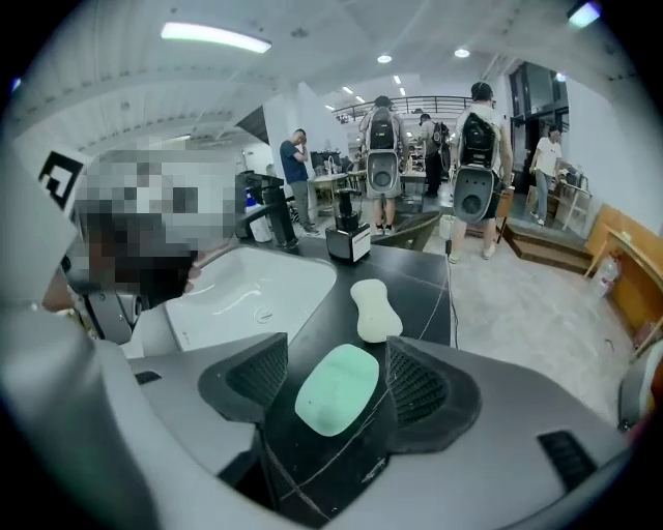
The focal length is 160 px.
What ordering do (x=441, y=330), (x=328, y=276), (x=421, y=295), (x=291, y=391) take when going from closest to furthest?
(x=291, y=391), (x=441, y=330), (x=421, y=295), (x=328, y=276)

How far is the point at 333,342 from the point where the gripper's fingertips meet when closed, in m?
0.085

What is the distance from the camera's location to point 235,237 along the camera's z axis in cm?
55.0

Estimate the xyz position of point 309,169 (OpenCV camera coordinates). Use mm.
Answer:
(-465, -1694, 2671)

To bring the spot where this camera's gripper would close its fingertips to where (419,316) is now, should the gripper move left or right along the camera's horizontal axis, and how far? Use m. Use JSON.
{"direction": "right", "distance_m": 0.121}

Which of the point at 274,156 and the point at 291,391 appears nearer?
the point at 291,391

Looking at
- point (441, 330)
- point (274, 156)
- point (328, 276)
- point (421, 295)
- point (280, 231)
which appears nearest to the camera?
point (441, 330)

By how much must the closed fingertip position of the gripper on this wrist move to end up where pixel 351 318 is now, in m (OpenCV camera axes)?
(0.031, 0.026, 0.098)

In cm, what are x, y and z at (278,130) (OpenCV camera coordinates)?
(-118.1, -272.6, 265.7)

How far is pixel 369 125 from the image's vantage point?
4.272 ft

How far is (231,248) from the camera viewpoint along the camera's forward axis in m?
0.488

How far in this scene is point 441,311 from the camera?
188 millimetres

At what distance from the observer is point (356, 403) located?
0.375ft

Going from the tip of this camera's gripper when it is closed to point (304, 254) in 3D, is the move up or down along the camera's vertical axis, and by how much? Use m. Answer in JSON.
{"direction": "up", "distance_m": 0.067}

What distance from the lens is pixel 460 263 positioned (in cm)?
140.2

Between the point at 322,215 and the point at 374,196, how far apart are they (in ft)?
5.079

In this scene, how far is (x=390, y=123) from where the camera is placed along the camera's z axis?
1.232 m

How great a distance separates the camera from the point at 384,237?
2.405 feet

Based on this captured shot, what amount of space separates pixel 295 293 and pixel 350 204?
0.188 meters

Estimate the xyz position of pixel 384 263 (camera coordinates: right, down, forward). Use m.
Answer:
(0.098, 0.007, 0.297)

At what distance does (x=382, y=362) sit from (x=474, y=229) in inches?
96.66

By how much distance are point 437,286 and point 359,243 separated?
6.15 inches

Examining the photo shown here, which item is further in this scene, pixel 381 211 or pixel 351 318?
pixel 381 211

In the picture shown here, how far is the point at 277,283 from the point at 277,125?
383.4 centimetres

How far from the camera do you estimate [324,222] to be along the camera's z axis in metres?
2.823

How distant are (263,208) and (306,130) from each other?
10.380 ft

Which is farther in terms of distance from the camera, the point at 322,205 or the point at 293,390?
the point at 322,205
